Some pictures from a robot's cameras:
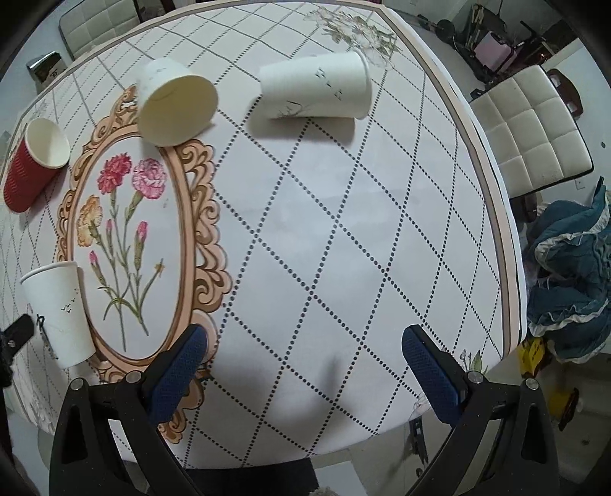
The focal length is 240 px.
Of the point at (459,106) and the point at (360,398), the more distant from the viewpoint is the point at (459,106).
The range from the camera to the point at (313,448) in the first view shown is 17.7 centimetres.
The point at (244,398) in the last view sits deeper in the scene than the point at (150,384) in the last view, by 11.3 centimetres.
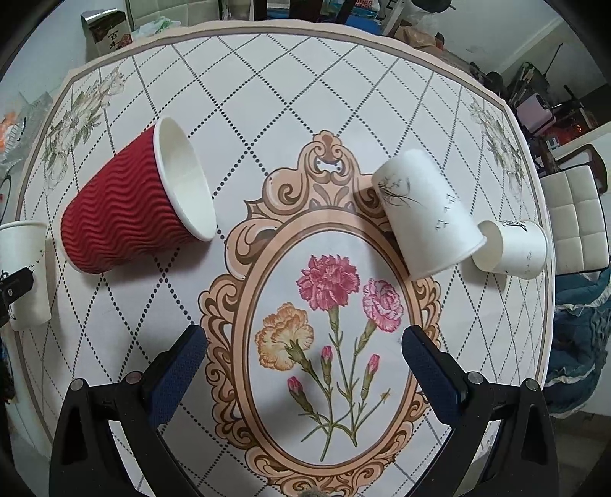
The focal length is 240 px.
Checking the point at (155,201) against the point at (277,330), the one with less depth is the point at (155,201).
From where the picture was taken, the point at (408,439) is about 18.1 centimetres away.
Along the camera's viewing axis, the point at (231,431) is 15.8 centimetres out.
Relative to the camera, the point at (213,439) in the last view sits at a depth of 15.4 centimetres.
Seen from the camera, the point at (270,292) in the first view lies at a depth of 18.5 centimetres.
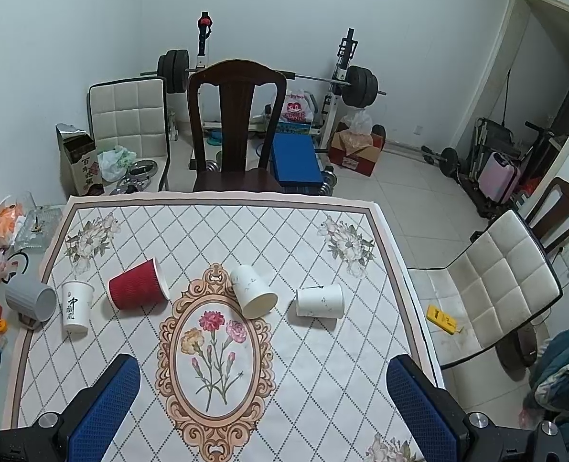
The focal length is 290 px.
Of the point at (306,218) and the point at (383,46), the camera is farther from the point at (383,46).
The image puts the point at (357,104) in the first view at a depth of 16.2 centimetres.
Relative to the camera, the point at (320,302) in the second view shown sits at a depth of 18.1 centimetres.
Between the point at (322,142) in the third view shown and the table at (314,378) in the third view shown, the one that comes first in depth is the table at (314,378) in the third view shown.
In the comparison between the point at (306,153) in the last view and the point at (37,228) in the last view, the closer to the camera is the point at (37,228) in the last view.
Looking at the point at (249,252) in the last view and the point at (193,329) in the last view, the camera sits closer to the point at (193,329) in the last view.
